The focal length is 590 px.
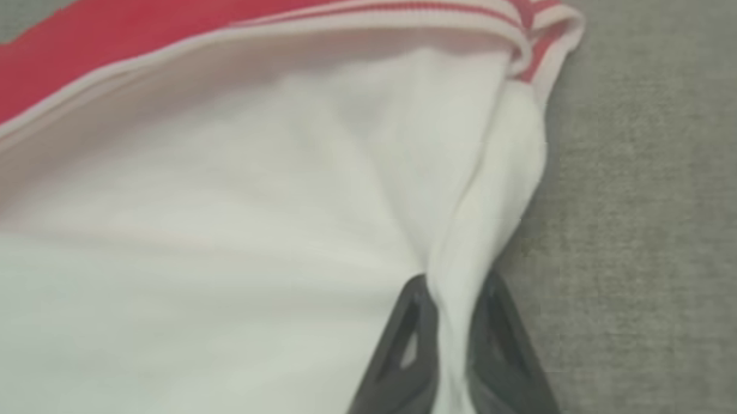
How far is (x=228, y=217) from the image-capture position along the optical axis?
122mm

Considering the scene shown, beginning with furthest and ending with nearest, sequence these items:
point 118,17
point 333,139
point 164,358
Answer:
point 118,17
point 333,139
point 164,358

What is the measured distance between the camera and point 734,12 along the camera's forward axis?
121mm

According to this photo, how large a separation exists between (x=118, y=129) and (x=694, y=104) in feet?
0.401

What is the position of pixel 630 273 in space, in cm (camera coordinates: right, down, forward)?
(4.3, 1.1, 9.3)

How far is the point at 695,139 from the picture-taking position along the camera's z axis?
0.104 m

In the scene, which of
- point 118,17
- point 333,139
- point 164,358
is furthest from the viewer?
point 118,17

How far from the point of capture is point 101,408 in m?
0.105

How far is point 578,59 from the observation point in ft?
0.408

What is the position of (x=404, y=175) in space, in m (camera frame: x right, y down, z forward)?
(0.007, -0.006, 0.117)

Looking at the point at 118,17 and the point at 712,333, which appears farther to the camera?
the point at 118,17

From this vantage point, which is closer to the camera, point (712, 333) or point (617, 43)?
point (712, 333)

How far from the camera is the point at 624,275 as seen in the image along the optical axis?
0.093 meters

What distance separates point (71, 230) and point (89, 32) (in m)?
0.062

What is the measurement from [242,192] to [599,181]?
7.1cm

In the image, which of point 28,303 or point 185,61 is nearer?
point 28,303

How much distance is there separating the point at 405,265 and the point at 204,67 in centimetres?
7.0

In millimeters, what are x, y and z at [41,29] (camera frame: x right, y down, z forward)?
(-89, -49, 176)

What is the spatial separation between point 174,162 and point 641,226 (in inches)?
3.78

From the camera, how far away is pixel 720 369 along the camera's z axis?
8.1 cm

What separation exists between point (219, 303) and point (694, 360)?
0.080 m

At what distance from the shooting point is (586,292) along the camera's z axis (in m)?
0.093

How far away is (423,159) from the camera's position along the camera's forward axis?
11.6 centimetres
